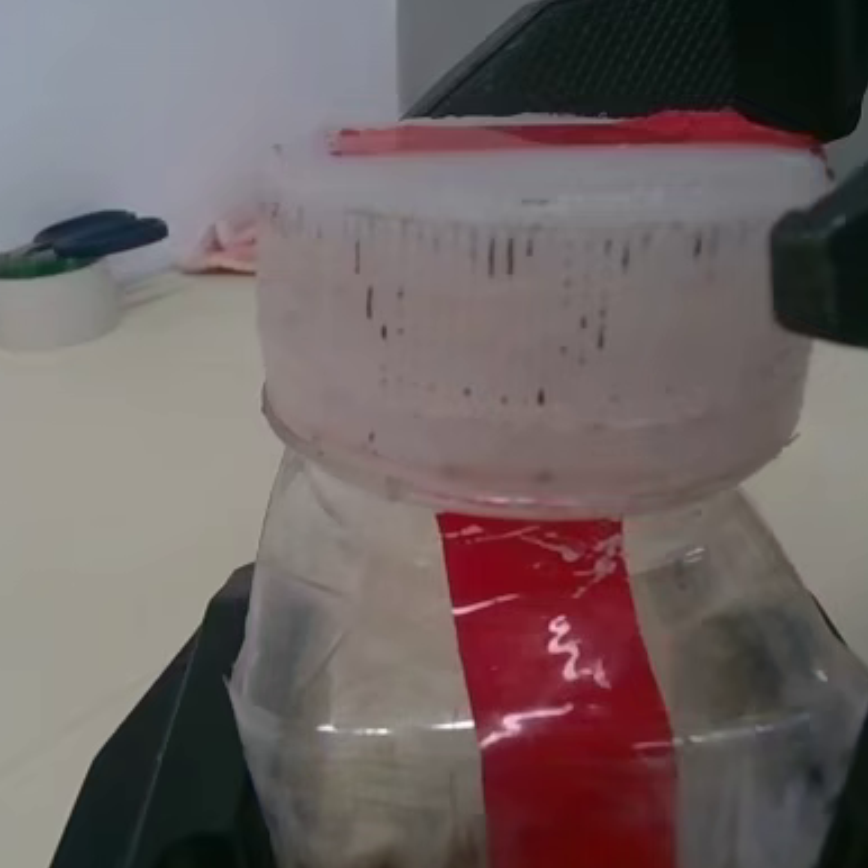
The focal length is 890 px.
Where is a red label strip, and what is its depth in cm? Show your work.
Position in the image: (572, 716)
Endpoints: (484, 780), (671, 757)
Size in the image = √((671 - 484)² + (780 - 757)²) = 188 px
Actual size ≈ 1.2 cm
Distance from the camera = focal length · actual size / size in the image = 890 · 1.2 / 188 = 5.7 cm
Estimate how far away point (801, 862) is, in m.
0.06
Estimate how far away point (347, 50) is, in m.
0.79
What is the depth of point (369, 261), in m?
0.06
